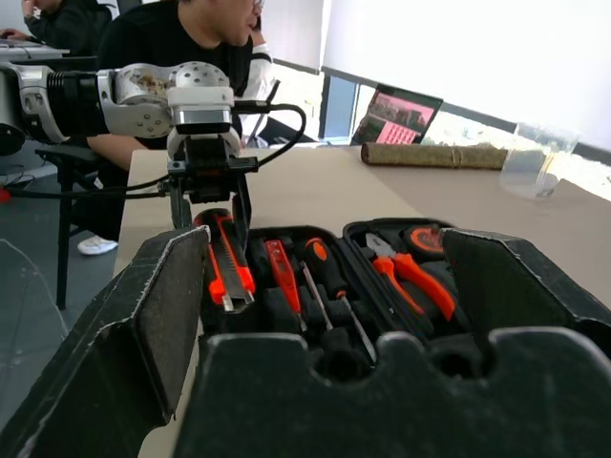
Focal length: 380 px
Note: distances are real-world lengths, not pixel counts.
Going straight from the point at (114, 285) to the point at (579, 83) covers 38.6 inches.
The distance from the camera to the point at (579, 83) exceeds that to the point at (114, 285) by 27.9 inches.
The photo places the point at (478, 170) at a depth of 28.8 inches.
